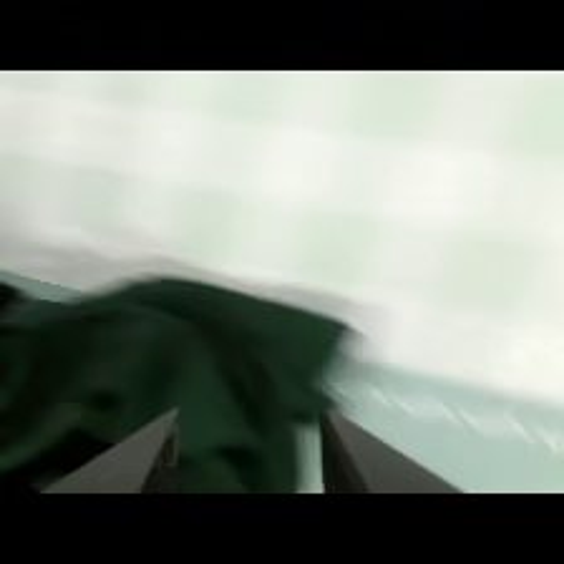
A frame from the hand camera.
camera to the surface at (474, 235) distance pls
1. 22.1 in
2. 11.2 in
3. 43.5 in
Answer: 2
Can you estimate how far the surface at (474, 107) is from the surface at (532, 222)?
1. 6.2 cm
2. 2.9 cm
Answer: 1
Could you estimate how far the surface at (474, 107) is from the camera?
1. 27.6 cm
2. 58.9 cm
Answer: 1
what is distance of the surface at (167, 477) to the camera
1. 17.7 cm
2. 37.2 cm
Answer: 1
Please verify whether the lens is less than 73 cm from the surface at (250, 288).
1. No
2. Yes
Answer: 2
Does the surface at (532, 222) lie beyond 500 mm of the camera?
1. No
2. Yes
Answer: 1
